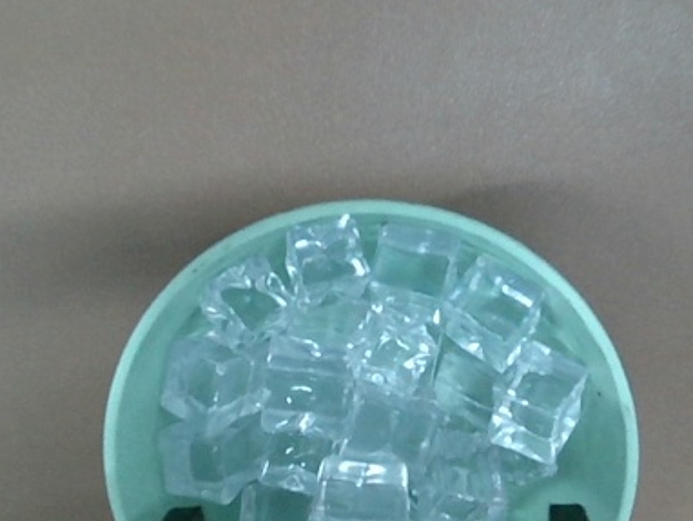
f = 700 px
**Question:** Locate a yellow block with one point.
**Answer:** no yellow block in this image

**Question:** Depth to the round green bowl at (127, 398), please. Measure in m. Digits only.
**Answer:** 0.185

